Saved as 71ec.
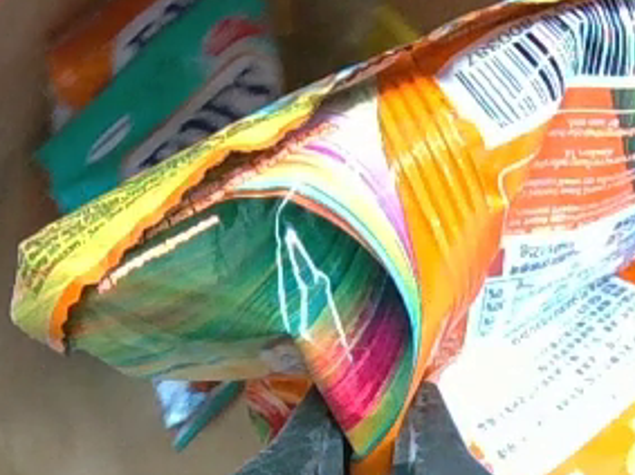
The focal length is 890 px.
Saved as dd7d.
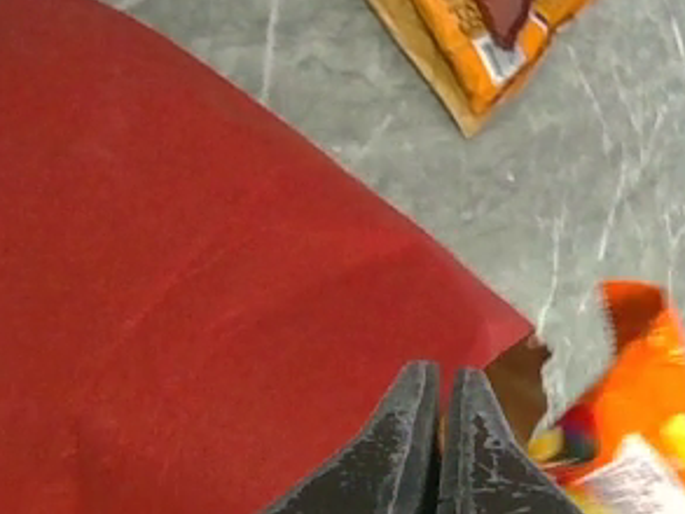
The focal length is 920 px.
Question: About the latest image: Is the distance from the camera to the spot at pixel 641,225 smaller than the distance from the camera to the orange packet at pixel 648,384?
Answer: Nope

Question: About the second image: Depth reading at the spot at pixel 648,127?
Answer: Roughly 69.6 cm.

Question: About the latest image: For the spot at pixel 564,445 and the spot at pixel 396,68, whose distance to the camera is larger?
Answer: The spot at pixel 396,68 is the farther one.

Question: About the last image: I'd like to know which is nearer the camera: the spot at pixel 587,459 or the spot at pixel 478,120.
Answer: The spot at pixel 587,459 is in front.

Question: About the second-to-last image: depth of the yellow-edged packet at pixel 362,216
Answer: Maybe 11.3 cm.

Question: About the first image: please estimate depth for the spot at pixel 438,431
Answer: About 11.1 cm.

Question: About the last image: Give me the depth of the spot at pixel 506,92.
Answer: Looks like 59.1 cm.

